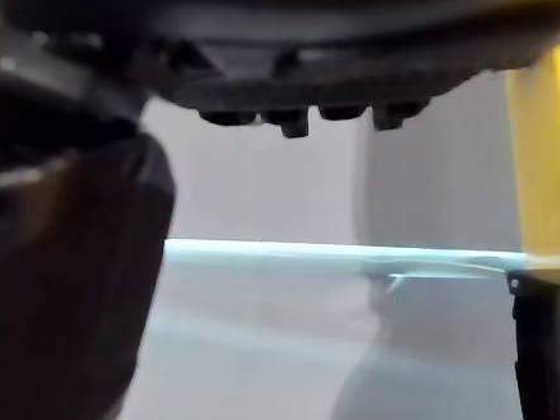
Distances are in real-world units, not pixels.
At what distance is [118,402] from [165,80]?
64 millimetres

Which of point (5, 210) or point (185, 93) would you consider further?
point (185, 93)

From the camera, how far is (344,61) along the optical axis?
6.0 cm

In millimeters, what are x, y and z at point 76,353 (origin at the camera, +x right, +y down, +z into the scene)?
(-33, 23, 63)

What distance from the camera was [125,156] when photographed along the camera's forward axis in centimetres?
6.0

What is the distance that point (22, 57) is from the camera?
5.5 centimetres

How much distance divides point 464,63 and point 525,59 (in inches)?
0.42

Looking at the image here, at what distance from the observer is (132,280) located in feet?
0.228

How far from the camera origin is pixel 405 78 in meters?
0.066

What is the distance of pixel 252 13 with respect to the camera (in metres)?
0.051

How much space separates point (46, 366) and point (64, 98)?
1.60 inches

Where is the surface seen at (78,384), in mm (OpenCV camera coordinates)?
(-34, 29, 66)

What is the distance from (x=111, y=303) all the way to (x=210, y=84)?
0.135 feet

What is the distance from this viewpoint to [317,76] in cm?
6.5

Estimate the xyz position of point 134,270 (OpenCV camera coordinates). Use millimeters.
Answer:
(-26, 11, 69)

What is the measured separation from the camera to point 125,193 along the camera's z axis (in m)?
0.062

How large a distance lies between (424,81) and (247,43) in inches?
1.26

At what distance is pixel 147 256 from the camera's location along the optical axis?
71 millimetres

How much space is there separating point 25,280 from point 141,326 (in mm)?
30
